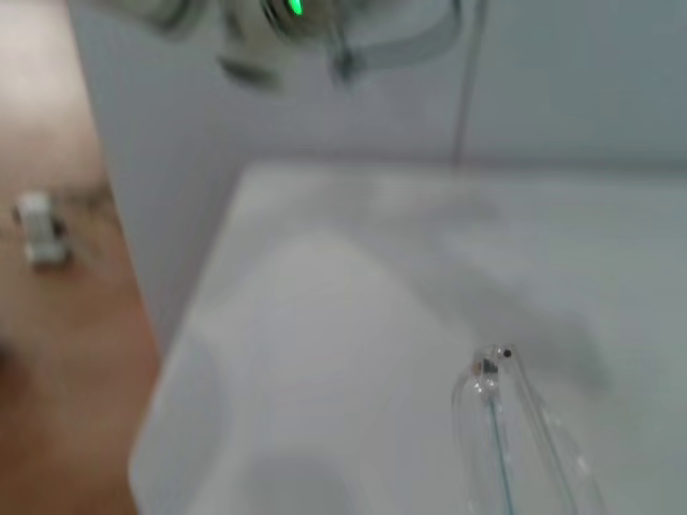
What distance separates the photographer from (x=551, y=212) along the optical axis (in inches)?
23.48

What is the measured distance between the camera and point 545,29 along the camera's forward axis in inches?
23.52

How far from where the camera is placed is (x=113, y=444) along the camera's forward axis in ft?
4.319

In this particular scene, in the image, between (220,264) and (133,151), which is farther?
(133,151)

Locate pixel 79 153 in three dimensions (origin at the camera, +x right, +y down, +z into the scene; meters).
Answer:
(-0.857, -0.334, 2.076)

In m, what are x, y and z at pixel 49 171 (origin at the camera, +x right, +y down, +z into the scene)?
(-0.920, -0.270, 2.006)

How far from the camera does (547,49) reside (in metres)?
0.609

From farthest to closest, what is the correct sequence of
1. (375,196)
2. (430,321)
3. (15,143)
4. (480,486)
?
(15,143)
(375,196)
(430,321)
(480,486)

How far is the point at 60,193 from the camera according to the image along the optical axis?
1.924m

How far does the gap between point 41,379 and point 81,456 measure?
0.239 m

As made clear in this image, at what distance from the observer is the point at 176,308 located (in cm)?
86.8

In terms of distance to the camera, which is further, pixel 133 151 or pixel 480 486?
pixel 133 151

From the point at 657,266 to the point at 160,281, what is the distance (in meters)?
0.582

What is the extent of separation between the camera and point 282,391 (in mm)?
432

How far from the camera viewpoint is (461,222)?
580 mm

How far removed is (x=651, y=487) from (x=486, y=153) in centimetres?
38.7

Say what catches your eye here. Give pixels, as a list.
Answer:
- clear glasses [505, 429]

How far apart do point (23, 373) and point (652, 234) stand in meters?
1.350
